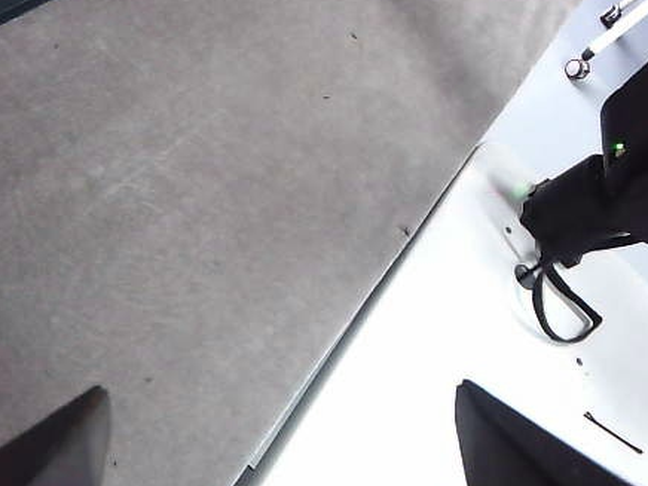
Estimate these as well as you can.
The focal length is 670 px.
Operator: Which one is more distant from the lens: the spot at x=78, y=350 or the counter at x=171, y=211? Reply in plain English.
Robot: I'd go with the counter at x=171, y=211.
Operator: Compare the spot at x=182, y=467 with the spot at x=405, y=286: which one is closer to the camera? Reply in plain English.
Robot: It's the spot at x=182, y=467.
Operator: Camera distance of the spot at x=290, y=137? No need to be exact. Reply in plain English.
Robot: Its depth is about 17in.
